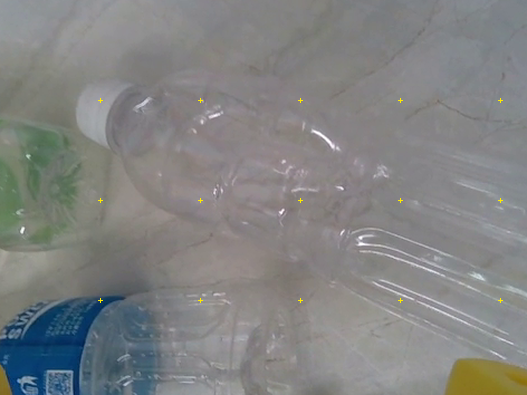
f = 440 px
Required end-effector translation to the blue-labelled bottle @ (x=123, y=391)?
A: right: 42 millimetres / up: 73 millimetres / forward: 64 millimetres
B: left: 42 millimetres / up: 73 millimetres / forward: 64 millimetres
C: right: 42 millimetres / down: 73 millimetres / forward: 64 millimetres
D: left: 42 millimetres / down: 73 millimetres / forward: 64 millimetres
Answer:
D
